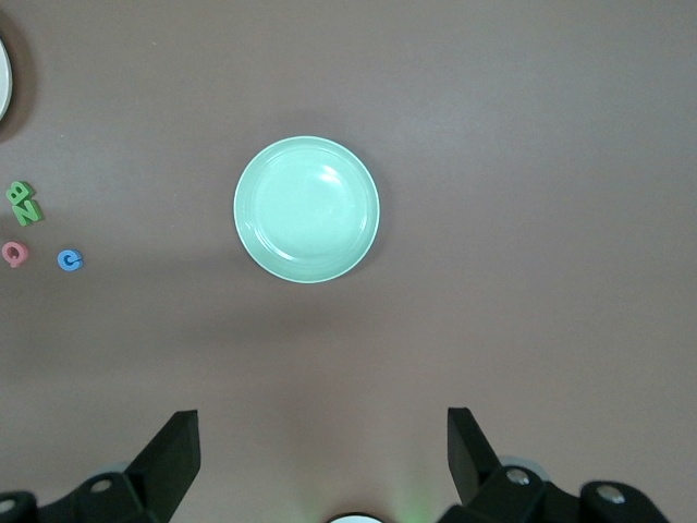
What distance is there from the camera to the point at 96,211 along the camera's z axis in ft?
1.988

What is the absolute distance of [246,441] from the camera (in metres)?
0.671

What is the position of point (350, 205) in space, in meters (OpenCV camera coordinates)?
(-0.001, -0.080, 0.586)

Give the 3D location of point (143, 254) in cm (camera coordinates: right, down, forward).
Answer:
(-30.5, -1.3, 61.6)

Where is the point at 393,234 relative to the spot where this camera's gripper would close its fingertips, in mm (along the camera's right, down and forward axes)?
(71, -100, 434)

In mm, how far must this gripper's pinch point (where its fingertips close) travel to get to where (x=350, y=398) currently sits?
508

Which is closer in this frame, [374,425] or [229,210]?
[229,210]

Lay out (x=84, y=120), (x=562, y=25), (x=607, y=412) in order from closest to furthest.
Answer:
(x=562, y=25)
(x=84, y=120)
(x=607, y=412)

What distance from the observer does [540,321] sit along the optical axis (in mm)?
615

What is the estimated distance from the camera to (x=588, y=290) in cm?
60.3

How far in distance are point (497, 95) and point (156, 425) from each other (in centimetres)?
71.0

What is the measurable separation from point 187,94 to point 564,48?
19.77 inches

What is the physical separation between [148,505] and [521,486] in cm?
9.8

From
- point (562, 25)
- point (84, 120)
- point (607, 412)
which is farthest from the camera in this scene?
point (607, 412)

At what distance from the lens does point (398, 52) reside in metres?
0.550

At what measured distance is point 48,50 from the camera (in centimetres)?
56.5

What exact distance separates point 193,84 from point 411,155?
0.310 metres

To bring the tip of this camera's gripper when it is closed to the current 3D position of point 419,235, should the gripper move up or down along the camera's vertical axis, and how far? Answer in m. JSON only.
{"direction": "up", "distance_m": 0.098}

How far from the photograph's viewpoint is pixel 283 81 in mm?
562

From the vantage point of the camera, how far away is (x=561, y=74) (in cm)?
54.8

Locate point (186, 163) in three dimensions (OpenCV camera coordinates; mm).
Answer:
(-230, -139, 588)

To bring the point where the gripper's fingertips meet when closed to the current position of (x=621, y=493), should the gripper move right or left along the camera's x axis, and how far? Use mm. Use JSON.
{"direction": "right", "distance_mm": 71}

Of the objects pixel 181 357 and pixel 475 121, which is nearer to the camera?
pixel 475 121

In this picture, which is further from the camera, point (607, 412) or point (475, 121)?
point (607, 412)

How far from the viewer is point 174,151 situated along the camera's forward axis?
58.5cm

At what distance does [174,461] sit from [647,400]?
0.729m

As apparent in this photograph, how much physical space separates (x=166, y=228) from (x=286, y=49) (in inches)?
11.81
